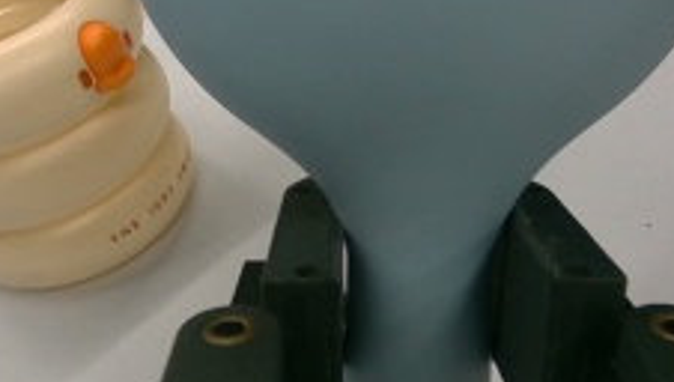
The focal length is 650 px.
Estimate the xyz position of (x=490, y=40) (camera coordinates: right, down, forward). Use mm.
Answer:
(17, -16, 69)

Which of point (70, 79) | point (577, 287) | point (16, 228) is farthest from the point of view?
point (16, 228)

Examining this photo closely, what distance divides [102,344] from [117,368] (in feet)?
0.043

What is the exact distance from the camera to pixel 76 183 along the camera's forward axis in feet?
0.732

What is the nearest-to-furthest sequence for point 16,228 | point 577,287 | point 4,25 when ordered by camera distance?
1. point 577,287
2. point 16,228
3. point 4,25

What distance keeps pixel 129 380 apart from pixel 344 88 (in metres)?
0.184

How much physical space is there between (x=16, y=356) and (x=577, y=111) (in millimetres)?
228

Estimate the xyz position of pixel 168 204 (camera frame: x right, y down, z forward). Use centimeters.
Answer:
(-6.6, 0.5, 25.8)

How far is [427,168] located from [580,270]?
0.069 feet

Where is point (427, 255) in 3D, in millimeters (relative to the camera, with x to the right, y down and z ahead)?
(12, 8, 84)

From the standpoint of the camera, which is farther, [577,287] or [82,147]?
[82,147]

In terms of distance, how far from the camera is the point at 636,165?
0.261 meters

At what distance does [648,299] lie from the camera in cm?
21.6

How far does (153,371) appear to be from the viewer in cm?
22.6

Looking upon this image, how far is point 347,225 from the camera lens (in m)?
0.087

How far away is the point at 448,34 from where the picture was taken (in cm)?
6.9

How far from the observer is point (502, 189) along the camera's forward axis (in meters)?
0.082

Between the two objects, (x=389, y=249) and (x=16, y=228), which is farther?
(x=16, y=228)

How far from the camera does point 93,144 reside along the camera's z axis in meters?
0.220

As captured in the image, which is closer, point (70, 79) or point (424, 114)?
point (424, 114)

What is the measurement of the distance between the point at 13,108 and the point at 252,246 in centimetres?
10.1

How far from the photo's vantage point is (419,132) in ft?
0.247
